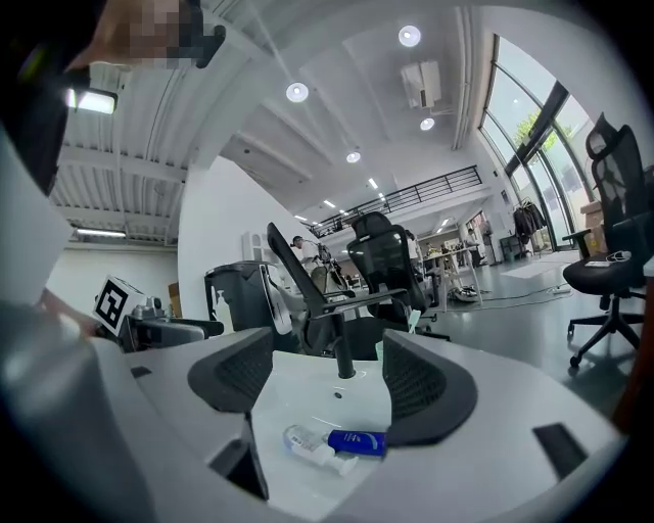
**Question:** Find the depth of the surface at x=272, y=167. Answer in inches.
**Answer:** 225.3

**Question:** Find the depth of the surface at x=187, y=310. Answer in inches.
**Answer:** 44.7

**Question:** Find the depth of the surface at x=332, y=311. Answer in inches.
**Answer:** 18.4

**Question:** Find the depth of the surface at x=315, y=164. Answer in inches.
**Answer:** 244.0

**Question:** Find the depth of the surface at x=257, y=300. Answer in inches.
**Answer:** 51.9

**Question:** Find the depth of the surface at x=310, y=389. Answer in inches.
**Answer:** 12.3

